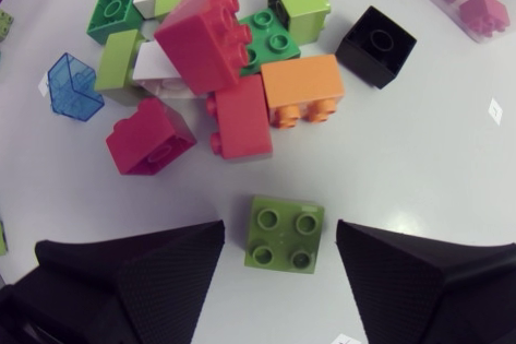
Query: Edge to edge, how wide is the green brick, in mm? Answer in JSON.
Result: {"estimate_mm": 31}
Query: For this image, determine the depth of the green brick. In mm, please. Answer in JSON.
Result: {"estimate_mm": 102}
